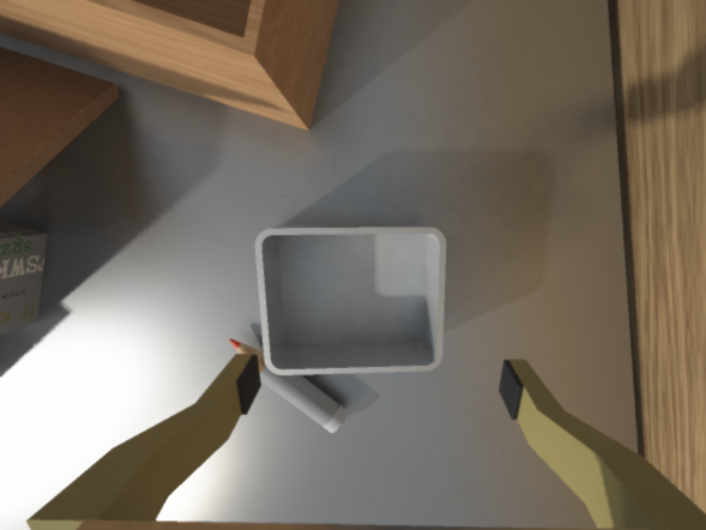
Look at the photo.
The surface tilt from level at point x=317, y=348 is 88 degrees.
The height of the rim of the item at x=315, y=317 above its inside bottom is 4.0 centimeters.
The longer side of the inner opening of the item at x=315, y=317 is 9.6 centimeters.
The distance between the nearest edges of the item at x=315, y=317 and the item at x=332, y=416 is 0.8 centimeters.
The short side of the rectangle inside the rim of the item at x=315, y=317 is 7.7 centimeters.
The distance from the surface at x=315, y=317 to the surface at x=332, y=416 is 6.9 centimeters.
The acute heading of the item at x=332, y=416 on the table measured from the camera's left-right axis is 41 degrees.
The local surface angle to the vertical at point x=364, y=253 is 90 degrees.
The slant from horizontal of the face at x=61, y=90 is 46 degrees.
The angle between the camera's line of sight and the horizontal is 81 degrees.
